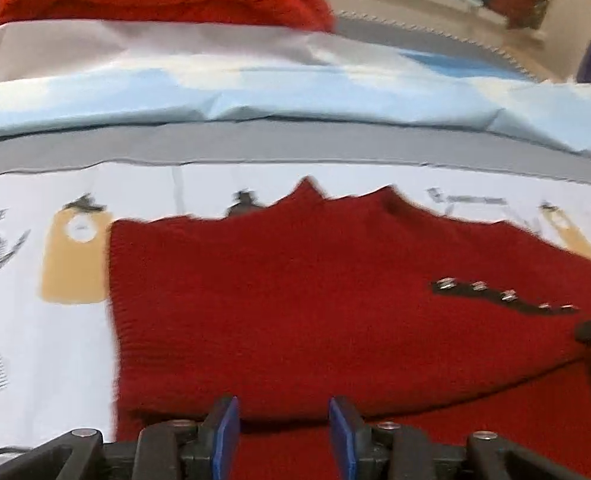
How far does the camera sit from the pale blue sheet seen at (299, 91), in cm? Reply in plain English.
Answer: That's 65.3 centimetres.
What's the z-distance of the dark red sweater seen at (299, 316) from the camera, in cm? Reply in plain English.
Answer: The dark red sweater seen at (299, 316) sits about 33.1 centimetres away.
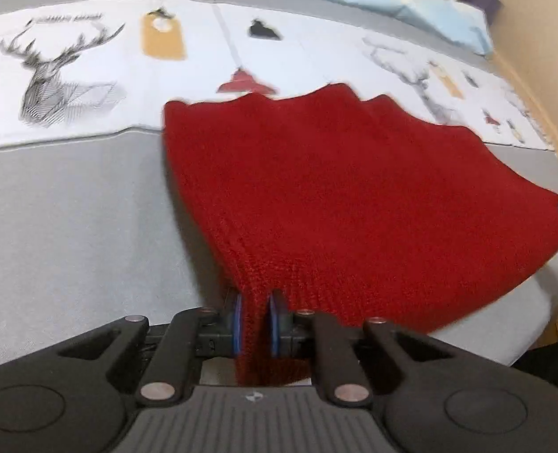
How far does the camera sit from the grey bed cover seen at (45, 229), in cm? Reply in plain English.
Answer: That's 22.2 centimetres.
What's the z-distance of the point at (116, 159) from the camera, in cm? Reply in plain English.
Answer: The point at (116, 159) sits about 27.4 centimetres away.
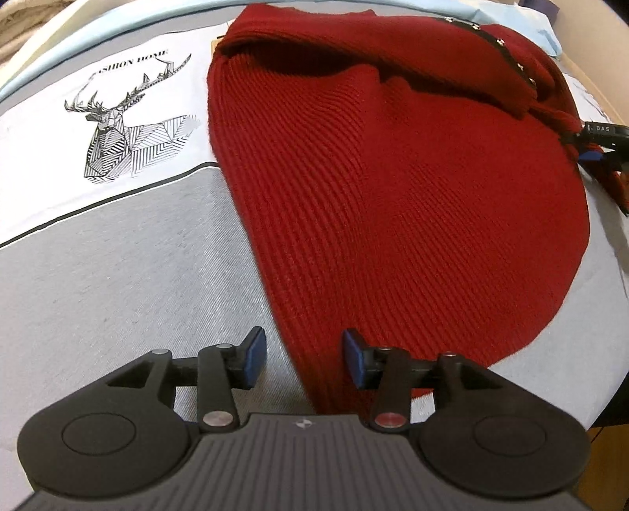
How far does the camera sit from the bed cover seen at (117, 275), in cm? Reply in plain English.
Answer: That's 18.3 centimetres.
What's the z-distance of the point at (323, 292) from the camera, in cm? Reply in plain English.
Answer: The point at (323, 292) sits about 16.5 centimetres away.
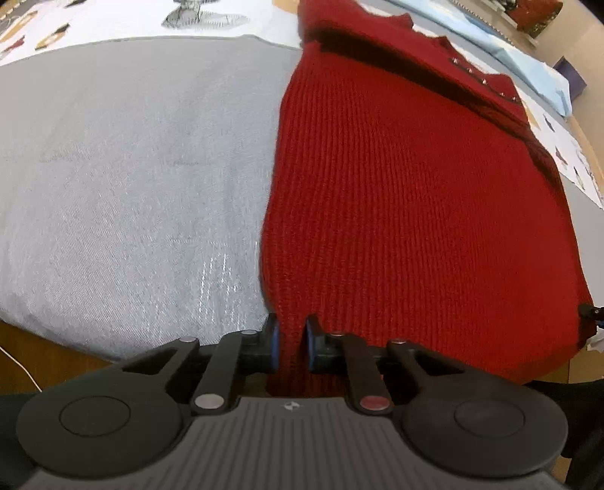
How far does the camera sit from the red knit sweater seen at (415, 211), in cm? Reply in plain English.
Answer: That's 20.0 centimetres.
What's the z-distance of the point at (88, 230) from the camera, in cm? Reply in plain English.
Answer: The point at (88, 230) sits about 16.0 centimetres away.
